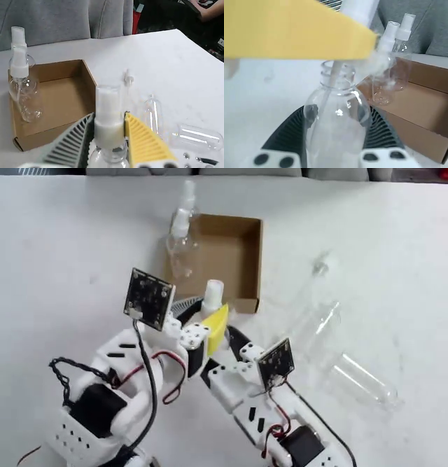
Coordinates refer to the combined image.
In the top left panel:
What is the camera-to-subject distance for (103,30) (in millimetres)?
531

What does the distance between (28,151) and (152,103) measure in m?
0.257

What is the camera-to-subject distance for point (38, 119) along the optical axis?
30.6cm

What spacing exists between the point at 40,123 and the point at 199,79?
400 millimetres

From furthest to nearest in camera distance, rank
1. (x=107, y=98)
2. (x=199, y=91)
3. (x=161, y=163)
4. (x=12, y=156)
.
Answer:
(x=199, y=91) > (x=12, y=156) > (x=107, y=98) > (x=161, y=163)

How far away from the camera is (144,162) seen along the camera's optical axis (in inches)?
3.09

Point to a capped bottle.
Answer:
[21, 87]

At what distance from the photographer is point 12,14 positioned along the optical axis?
15.65 inches

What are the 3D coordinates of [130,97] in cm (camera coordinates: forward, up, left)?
(34.8, -2.8, -4.0)

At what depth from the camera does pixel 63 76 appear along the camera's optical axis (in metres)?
0.376

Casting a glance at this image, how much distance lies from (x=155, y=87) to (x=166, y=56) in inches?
5.25

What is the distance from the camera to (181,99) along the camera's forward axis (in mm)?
369

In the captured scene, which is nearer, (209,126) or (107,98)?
(107,98)

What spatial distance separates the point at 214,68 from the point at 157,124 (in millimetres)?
288

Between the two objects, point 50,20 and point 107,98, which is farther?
point 50,20

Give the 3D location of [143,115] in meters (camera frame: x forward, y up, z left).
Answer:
(0.327, -0.063, -0.064)

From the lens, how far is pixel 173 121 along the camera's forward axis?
0.329 meters

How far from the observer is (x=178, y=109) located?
350mm
